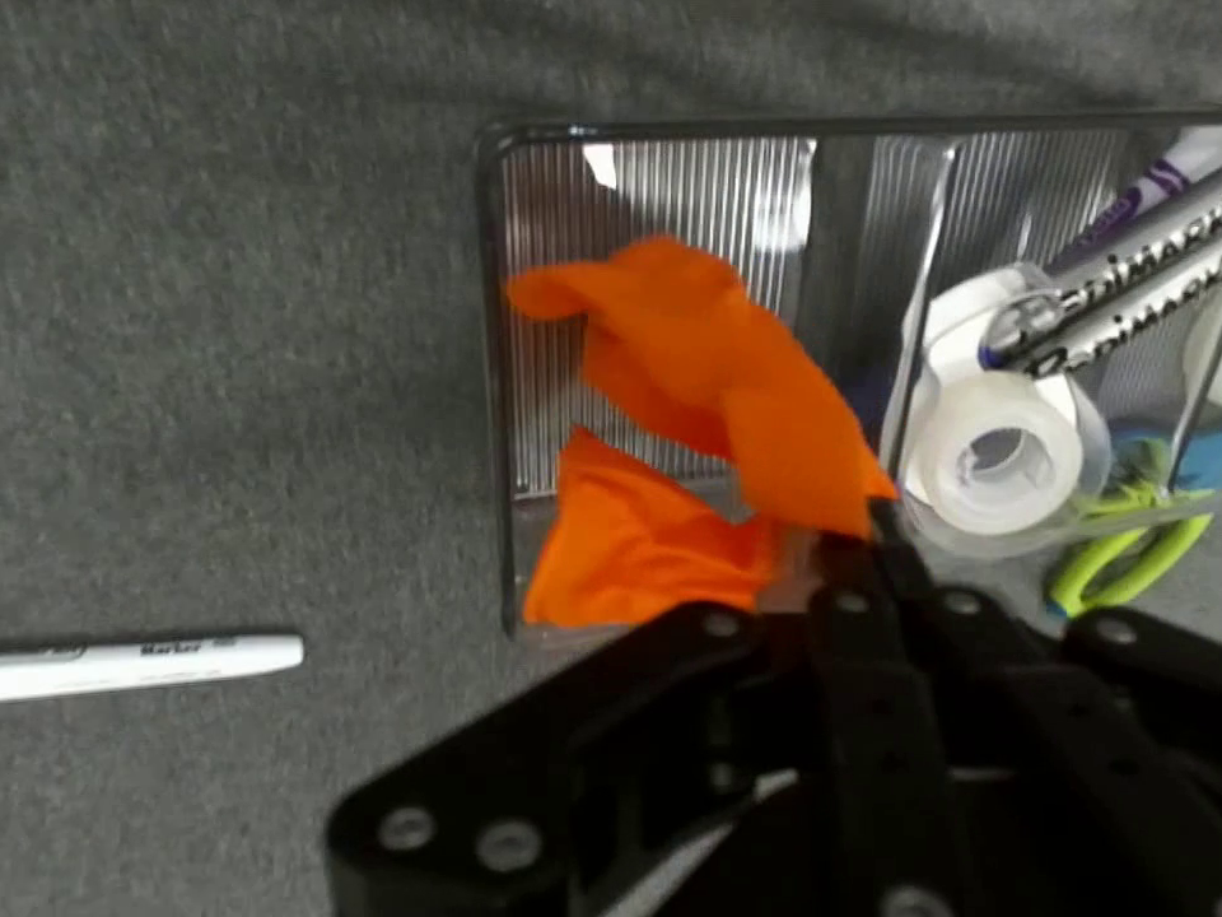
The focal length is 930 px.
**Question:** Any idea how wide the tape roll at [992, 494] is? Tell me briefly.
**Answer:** To grasp the tape roll at [992, 494], the gripper must open about 0.048m.

